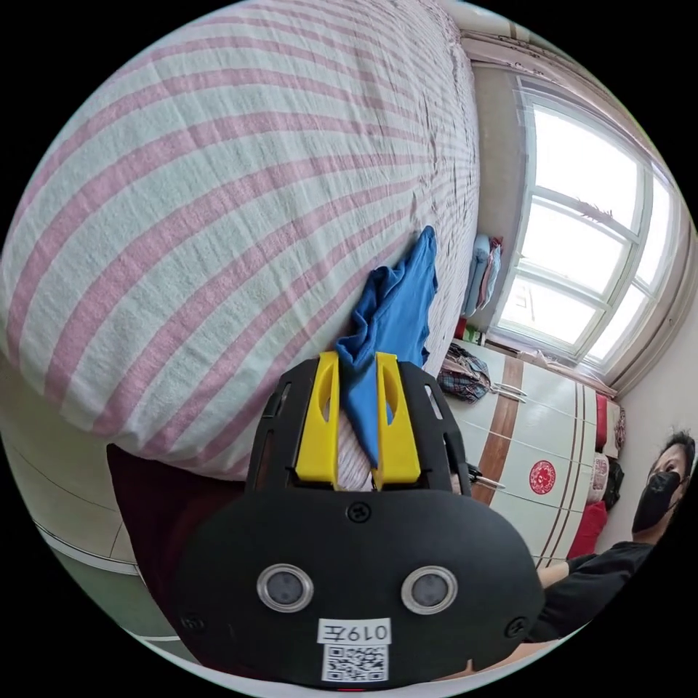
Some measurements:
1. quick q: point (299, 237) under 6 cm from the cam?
no
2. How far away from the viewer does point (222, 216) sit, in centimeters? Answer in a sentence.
The estimated depth of point (222, 216) from the camera is 8.5 cm.
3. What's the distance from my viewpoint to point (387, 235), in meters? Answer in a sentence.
In camera coordinates, point (387, 235) has a depth of 0.253 m.
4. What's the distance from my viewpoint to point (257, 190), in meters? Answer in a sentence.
In camera coordinates, point (257, 190) has a depth of 0.095 m.
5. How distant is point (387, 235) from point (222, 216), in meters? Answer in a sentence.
The direct distance between point (222, 216) and point (387, 235) works out to 0.224 m.
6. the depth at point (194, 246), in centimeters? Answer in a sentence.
The distance from the camera to point (194, 246) is 7.9 cm.
